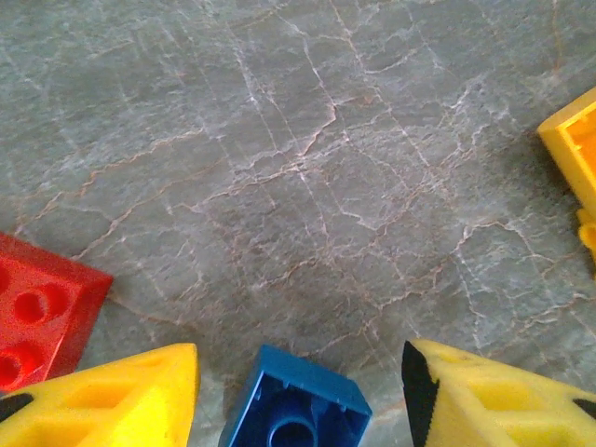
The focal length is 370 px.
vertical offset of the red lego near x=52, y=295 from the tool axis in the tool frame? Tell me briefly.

Approximately 1.6 cm up.

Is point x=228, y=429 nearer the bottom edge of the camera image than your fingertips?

Yes.

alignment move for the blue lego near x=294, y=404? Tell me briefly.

Move 0.1 cm to the left and 1.2 cm down.

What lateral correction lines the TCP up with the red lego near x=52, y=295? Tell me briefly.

Something like 6.2 cm to the left.

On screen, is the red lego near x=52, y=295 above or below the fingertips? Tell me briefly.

The red lego near x=52, y=295 appears above the fingertips in the image.

